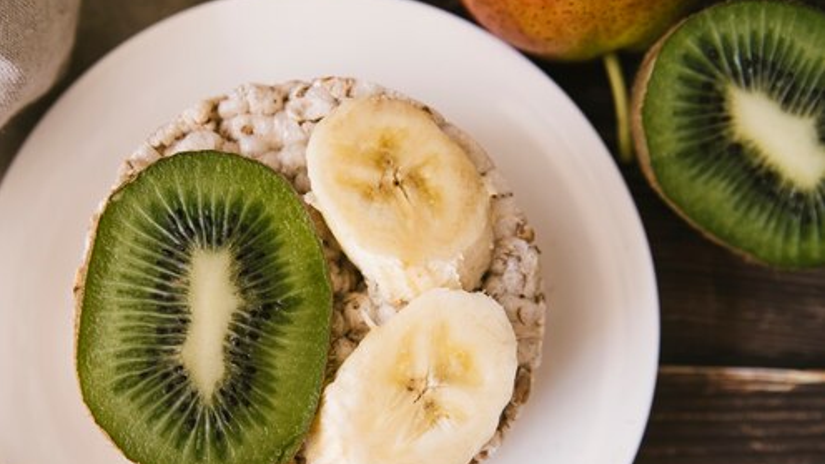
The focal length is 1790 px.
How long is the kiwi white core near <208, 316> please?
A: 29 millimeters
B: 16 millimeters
A
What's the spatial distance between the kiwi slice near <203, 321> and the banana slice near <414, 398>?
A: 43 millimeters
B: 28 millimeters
A
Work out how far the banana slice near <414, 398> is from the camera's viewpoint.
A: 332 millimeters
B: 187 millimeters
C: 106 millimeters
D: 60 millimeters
A
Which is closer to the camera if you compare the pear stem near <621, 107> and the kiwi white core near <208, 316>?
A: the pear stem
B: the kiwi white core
B
